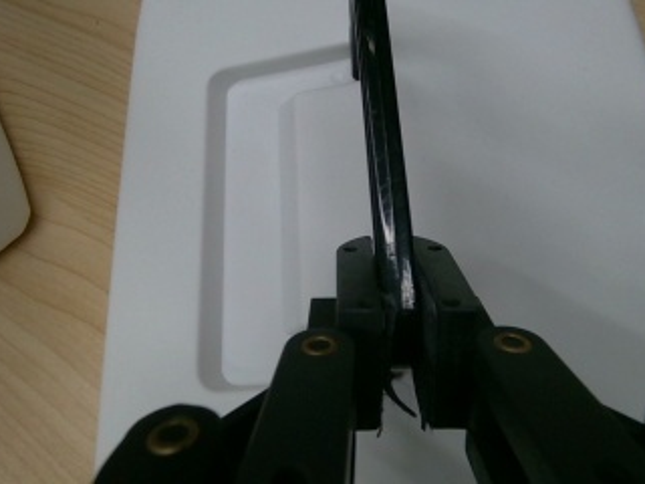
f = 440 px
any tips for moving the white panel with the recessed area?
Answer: Keep it level and support it from the edges so it doesn't tip or get scratched.
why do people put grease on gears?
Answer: Grease cuts friction and wear between the teeth as they mesh.
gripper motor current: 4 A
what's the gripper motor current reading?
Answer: It's reading 4 A.
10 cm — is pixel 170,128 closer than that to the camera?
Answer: No
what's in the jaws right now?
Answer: A thin, glossy black bar-like object is held between the jaws.
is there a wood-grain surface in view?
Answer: Yes, there's light wood grain along the left side.
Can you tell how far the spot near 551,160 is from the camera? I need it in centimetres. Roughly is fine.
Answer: About 13 cm from the camera.
